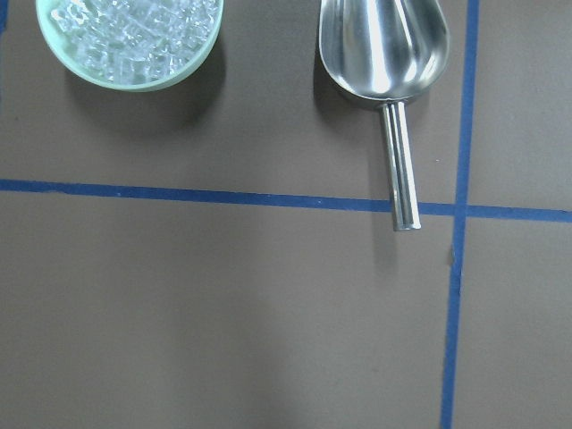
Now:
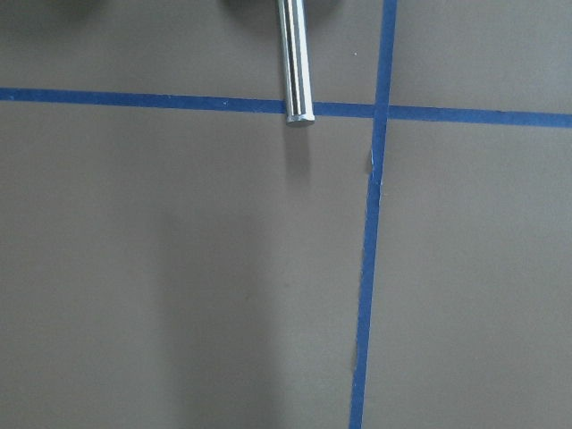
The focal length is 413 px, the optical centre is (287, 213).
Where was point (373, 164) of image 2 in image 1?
[454, 257]
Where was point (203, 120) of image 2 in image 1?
[299, 216]
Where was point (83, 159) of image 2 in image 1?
[185, 251]
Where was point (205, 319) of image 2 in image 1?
[297, 403]
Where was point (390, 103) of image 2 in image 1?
[468, 203]
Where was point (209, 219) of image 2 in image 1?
[303, 307]
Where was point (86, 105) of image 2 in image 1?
[190, 202]
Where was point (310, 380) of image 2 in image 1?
out of view
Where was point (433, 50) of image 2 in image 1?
[504, 158]
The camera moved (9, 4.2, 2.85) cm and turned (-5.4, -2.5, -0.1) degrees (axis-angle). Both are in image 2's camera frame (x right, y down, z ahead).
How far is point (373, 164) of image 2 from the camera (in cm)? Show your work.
In image 1: (454, 257)
Lens distortion: small
Without the rotation = (454, 257) rotated by (5.4, 2.5, 0.1) degrees = (474, 219)
Parallax in x = 474 − 373 = 101 px
Pixels from centre = 474 − 287 = 187 px
Depth = (focal length × move right − pixels from centre × move ahead) ÷ parallax = (413 × 9 − 187 × 2.85) ÷ 101 = (3717 − 532.95) ÷ 101 = 3184.05 ÷ 101 = 31.5 cm
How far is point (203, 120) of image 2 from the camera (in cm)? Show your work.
In image 1: (299, 216)
Lens distortion: small
Without the rotation = (299, 216) rotated by (5.4, 2.5, 0.1) degrees = (317, 177)
Parallax in x = 317 − 203 = 114 px
Pixels from centre = 317 − 287 = 30 px
Depth = (focal length × move right − pixels from centre × move ahead) ÷ parallax = (413 × 9 − 30 × 2.85) ÷ 114 = (3717 − 85.5) ÷ 114 = 3631.5 ÷ 114 = 31.9 cm
